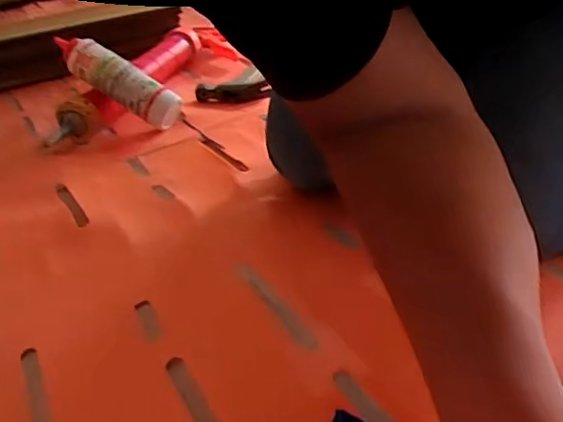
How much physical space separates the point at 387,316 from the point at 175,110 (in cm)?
45.2

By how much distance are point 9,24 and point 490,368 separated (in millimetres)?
2003

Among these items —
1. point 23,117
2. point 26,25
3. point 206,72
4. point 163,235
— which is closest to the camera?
point 163,235

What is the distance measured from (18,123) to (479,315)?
36.06 inches

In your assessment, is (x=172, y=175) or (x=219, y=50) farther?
(x=219, y=50)

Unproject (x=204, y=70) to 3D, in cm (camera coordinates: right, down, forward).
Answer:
(-14.9, -27.3, 112.7)

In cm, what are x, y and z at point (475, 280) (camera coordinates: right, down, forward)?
(10.0, 3.6, 30.4)

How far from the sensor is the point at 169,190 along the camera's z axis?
687 mm

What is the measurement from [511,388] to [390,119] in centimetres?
16.5

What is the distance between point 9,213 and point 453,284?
570 mm

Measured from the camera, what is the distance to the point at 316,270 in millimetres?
654

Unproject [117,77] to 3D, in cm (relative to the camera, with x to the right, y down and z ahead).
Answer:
(-23.9, -19.3, 84.0)

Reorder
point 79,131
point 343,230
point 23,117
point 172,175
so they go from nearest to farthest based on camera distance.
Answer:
1. point 343,230
2. point 172,175
3. point 79,131
4. point 23,117

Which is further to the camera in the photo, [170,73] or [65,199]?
[170,73]

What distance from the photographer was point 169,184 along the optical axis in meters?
0.695

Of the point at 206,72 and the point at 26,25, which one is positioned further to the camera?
the point at 26,25

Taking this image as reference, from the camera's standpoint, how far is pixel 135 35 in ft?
4.098

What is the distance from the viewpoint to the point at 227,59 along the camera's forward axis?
1.107 m

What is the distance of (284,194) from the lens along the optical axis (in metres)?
0.706

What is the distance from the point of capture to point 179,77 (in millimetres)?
1100

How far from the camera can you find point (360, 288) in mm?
666

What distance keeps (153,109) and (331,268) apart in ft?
1.206

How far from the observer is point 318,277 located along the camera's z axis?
646mm
